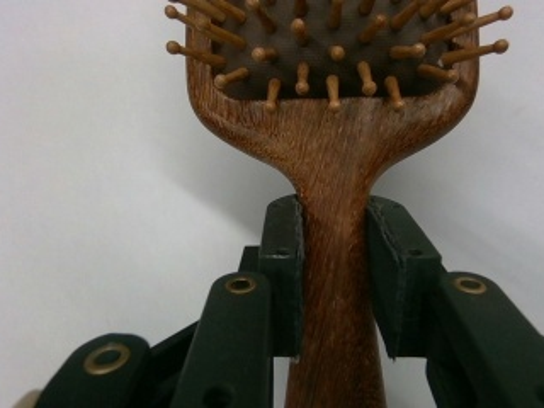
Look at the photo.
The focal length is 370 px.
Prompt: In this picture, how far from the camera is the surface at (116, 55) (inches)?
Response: 7.1 in

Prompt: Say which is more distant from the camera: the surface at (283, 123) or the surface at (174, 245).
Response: The surface at (174, 245)

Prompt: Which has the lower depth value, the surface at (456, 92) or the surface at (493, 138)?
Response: The surface at (456, 92)

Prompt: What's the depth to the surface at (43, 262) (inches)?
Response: 5.6 in

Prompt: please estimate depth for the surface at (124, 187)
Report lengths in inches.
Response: 6.0 in

